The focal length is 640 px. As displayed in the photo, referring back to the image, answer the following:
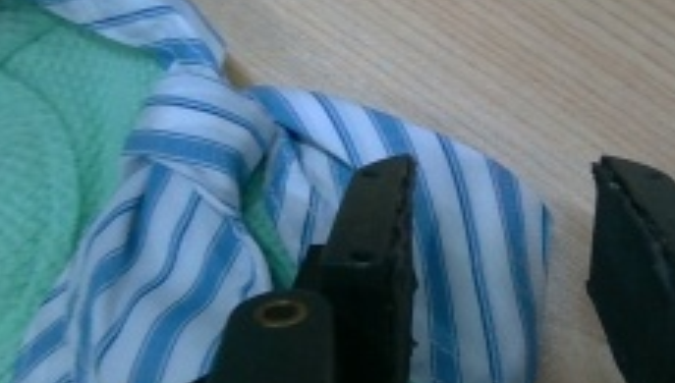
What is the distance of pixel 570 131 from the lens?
123 mm

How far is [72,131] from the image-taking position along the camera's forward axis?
0.447 ft

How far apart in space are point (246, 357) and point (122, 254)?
0.185 feet

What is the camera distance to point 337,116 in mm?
116

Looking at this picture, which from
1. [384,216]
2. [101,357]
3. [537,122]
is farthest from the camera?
[537,122]

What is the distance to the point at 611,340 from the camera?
85 mm

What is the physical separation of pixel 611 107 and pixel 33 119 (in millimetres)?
115

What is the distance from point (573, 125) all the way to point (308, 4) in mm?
64

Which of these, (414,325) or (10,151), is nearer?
(414,325)

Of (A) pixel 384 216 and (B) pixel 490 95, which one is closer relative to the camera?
(A) pixel 384 216

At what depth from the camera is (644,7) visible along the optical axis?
126 mm

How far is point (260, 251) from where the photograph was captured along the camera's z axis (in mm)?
99

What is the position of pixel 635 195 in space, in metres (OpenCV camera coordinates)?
(0.039, 0.001, 0.078)

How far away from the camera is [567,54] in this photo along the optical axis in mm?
127

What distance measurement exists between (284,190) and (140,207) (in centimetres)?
2.4

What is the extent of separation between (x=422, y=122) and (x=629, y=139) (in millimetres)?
42

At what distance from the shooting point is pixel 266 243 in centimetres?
10.2

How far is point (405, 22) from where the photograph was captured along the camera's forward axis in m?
0.137

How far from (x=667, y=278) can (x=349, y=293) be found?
0.036 m

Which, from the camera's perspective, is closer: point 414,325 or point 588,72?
point 414,325

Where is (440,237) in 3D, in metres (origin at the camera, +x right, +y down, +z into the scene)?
(0.015, 0.007, 0.094)

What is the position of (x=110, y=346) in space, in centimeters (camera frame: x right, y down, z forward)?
(-3.2, 2.3, 10.2)

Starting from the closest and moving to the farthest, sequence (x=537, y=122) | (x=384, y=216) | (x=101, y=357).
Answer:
(x=384, y=216), (x=101, y=357), (x=537, y=122)
